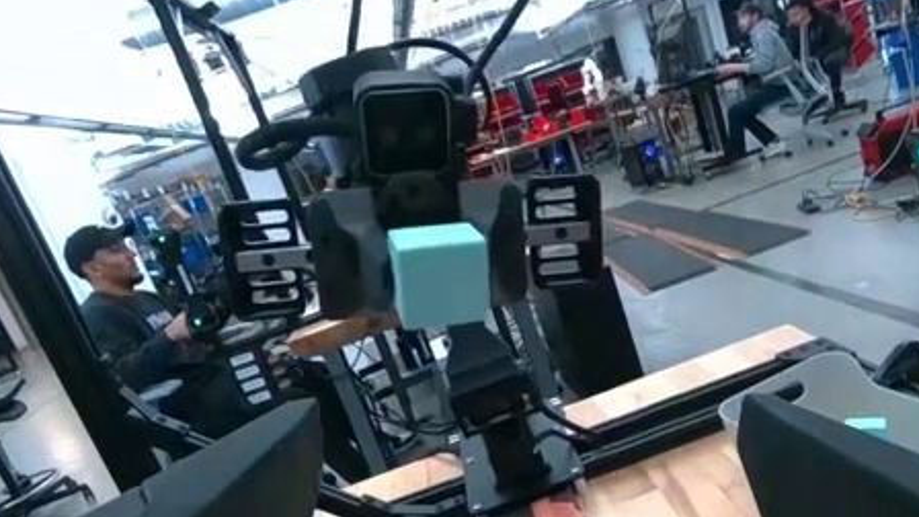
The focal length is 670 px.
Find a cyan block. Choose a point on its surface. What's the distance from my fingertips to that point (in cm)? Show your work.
Where the fingertips would meet: pixel (546, 420), depth ≈ 10.9 cm
Cyan block: pixel (440, 251), depth ≈ 23.7 cm
Ahead = object depth − fingertip depth = 23.7 − 10.9 = 12.8 cm
Right of the fingertips ≈ -2.5 cm
Down from the fingertips ≈ -3.9 cm
Total distance = √(ahead² + right² + down²) = √(12.8² + (-2.5)² + (-3.9)²) = 13.6 cm
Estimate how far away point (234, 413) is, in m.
2.047
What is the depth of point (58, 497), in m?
3.522
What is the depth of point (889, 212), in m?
3.761
